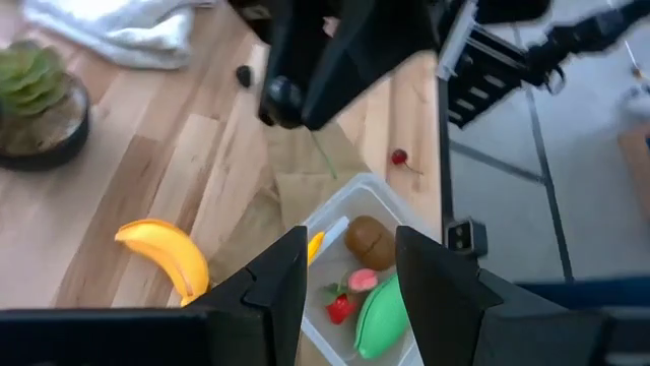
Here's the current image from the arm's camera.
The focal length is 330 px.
Someone told to hand over the left one of the red strawberry seen at [341, 308] and the yellow banana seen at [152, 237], as seen in this photo, gives the red strawberry seen at [341, 308]. Was that wrong?
Answer:
yes
A vertical partition drawn in the image halfway between the red strawberry seen at [341, 308] and the yellow banana splits the picture in two. Which part holds the red strawberry seen at [341, 308]: left or right?
Answer:
right
